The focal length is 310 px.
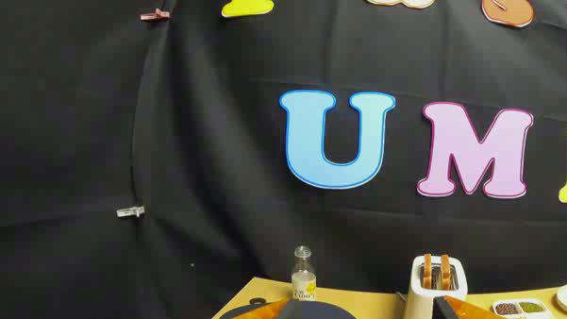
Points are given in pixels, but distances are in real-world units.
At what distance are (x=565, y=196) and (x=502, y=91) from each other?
0.442 meters

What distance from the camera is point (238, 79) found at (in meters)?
0.939

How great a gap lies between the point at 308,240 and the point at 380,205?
0.809 ft

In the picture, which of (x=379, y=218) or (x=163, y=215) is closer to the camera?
(x=379, y=218)

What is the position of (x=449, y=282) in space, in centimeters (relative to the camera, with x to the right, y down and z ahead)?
(34.2, 30.9, 52.8)

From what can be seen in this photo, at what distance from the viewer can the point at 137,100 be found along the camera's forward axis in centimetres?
96.3

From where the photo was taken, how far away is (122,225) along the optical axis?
34.60 inches

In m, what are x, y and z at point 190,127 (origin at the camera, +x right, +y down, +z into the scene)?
(-0.314, -0.116, 0.964)

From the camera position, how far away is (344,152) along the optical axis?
0.842 m

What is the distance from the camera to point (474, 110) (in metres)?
0.721

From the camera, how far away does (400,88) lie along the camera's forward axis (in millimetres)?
788

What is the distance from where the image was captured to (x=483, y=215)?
2.361 feet

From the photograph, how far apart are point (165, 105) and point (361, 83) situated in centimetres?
66.9

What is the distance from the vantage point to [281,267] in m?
0.884

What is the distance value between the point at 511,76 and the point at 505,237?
563 millimetres

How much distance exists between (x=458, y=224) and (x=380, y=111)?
0.441 metres

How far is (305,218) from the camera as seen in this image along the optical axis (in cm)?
87.3

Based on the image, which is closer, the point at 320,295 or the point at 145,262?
the point at 320,295

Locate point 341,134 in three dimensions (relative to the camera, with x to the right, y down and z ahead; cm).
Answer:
(16.5, -8.1, 84.3)

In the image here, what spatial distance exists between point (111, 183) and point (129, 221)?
0.156m

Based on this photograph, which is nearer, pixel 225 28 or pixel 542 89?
pixel 542 89
